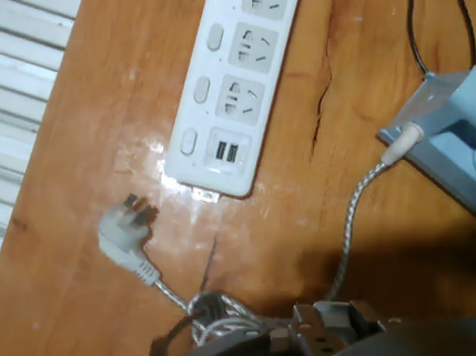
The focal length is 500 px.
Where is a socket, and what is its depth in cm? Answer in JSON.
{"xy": [252, 53], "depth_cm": 36.4}
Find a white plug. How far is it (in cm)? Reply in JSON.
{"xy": [123, 231], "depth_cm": 35.7}
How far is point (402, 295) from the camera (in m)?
0.384
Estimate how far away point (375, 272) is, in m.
0.385
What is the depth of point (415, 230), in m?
0.387
